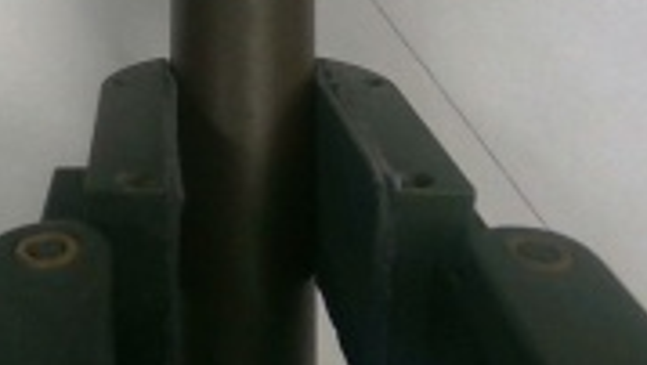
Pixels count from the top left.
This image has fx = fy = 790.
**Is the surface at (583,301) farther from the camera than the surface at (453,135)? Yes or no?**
No.

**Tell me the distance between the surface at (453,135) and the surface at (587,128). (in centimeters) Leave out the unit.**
2.7

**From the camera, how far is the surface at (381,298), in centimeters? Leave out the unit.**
7.6

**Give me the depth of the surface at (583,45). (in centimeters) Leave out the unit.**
16.9

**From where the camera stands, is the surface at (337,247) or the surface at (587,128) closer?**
surface at (337,247)

